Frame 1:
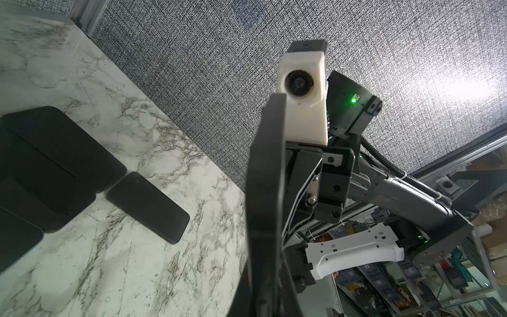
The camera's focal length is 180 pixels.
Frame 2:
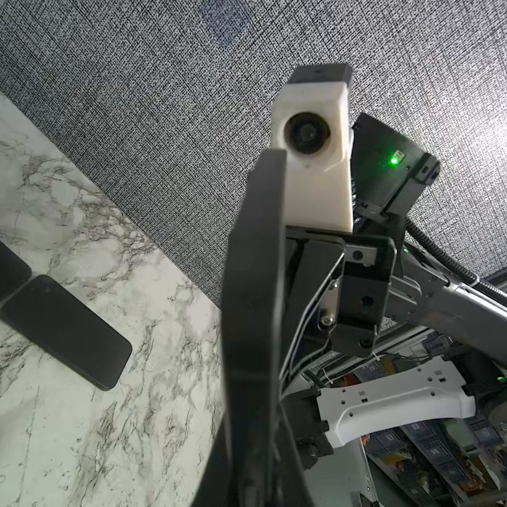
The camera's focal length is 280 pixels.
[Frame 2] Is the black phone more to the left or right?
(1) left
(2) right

1

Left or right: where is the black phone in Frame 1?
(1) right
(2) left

2

